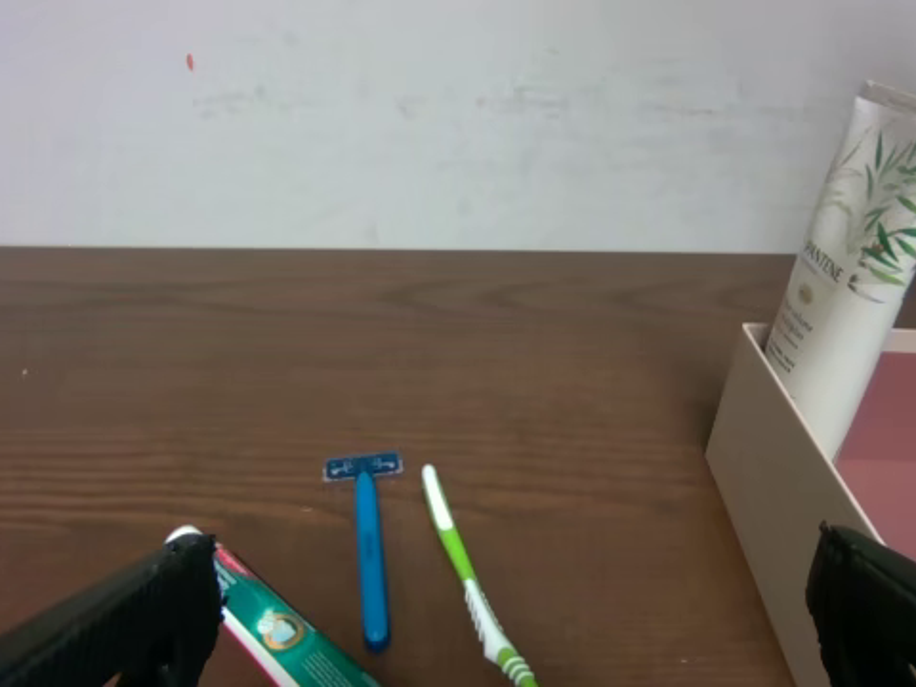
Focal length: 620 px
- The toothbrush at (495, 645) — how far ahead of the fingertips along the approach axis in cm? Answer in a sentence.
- The toothbrush at (495, 645) is 10.1 cm ahead.
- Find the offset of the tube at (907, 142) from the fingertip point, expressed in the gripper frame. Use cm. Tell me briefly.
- Estimate: 15.1 cm right, 3.9 cm up and 16.8 cm forward.
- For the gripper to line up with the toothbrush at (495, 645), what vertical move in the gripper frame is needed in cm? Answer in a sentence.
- That's 14.8 cm down, gripper frame.
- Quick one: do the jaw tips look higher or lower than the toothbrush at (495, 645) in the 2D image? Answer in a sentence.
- In the 2D image, the jaw tips appear higher than the toothbrush at (495, 645).
